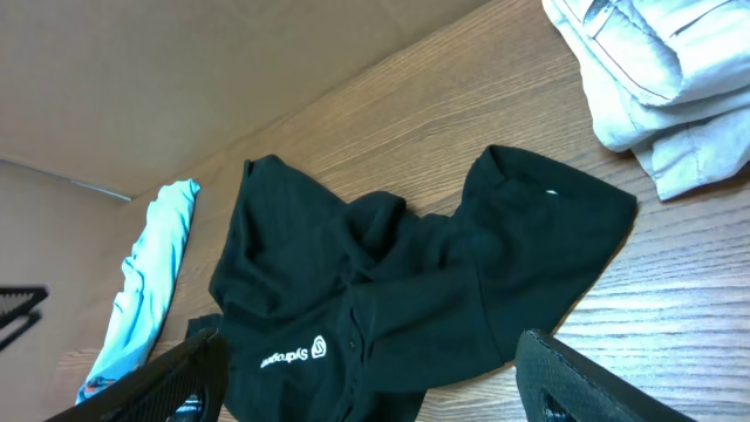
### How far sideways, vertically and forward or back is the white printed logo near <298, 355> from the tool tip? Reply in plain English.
3.2 inches left, 9.5 inches down and 9.2 inches forward from the fingertips.

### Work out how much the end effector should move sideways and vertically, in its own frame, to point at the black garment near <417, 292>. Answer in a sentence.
The sideways and vertical offset from the gripper's axis to the black garment near <417, 292> is 1.4 inches right and 4.6 inches down.

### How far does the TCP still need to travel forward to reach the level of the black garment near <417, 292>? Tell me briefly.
Roughly 7.0 inches.

